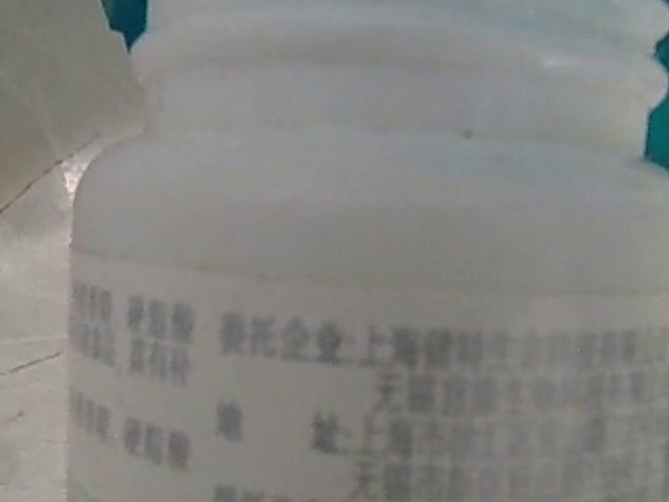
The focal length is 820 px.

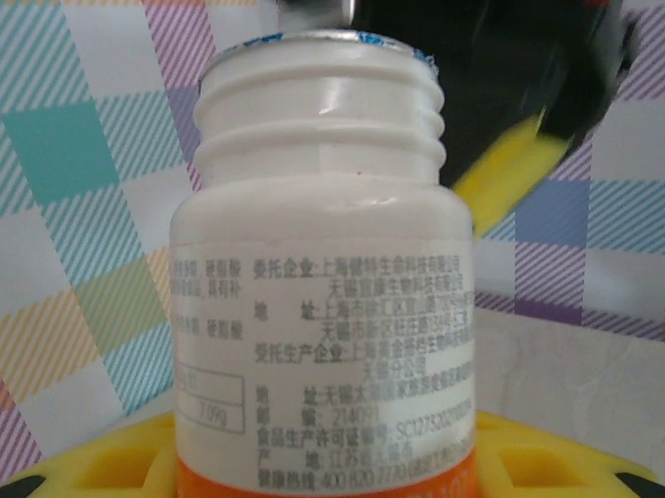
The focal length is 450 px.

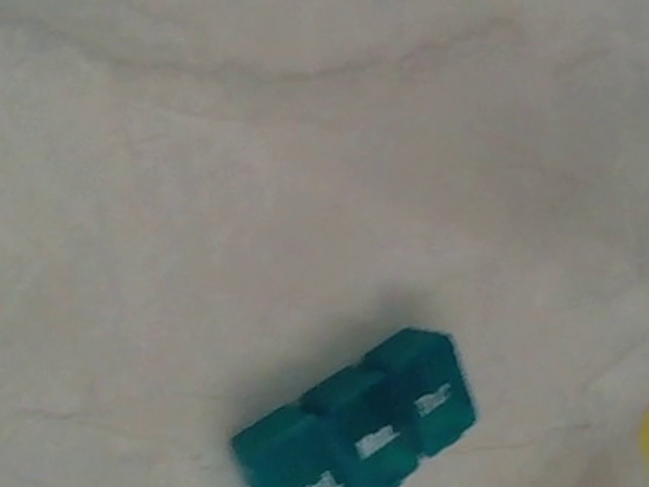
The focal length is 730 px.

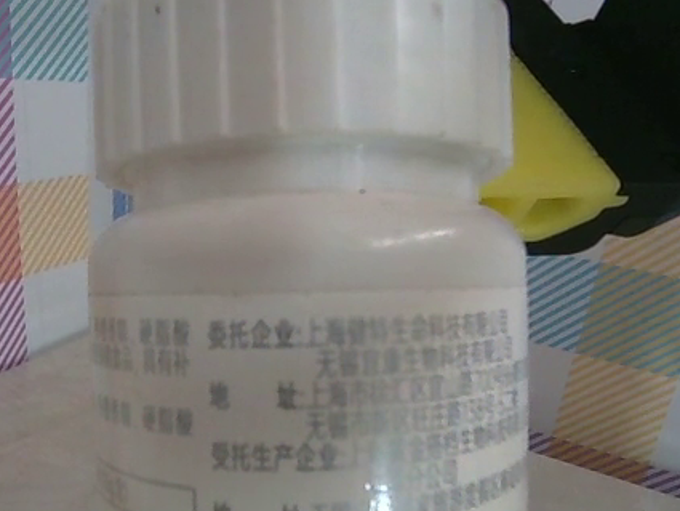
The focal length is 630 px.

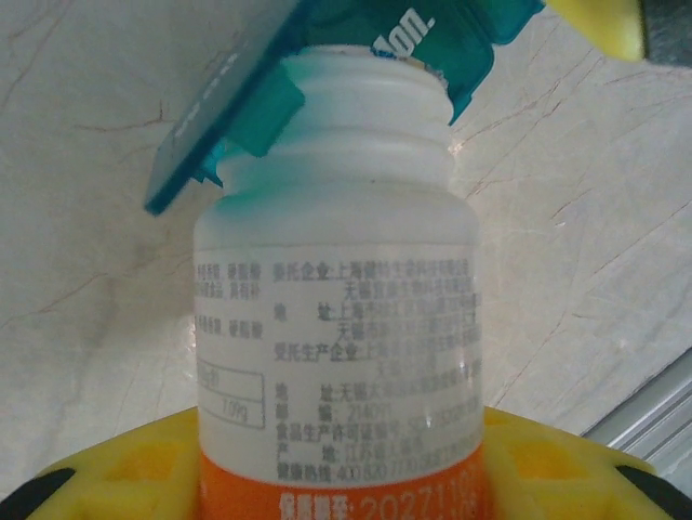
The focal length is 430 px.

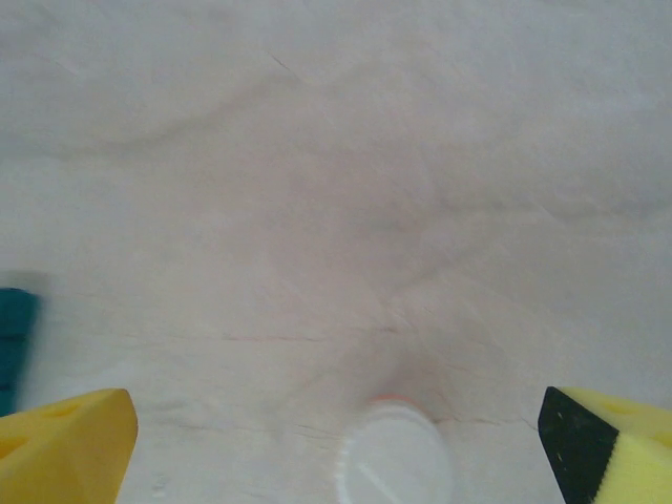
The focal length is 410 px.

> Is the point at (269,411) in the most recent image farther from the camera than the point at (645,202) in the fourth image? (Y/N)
Y
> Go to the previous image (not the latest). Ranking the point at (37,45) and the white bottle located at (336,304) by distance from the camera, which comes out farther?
point at (37,45)
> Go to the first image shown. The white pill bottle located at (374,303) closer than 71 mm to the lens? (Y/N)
Y
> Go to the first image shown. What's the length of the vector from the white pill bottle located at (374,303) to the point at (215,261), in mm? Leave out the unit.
10
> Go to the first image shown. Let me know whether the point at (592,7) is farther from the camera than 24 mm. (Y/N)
Y
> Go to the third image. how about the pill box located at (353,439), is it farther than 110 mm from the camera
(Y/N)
Y
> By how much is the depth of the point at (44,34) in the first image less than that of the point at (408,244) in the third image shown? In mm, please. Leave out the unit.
187
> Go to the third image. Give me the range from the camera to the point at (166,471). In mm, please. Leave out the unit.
229
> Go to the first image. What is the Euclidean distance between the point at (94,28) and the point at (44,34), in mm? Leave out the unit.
5
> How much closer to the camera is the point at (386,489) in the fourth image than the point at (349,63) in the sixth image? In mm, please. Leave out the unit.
236
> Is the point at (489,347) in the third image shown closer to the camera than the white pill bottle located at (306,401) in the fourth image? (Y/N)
N
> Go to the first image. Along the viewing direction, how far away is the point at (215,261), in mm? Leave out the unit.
51
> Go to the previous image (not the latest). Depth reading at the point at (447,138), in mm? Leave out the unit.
65
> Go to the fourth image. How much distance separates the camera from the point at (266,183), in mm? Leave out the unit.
54
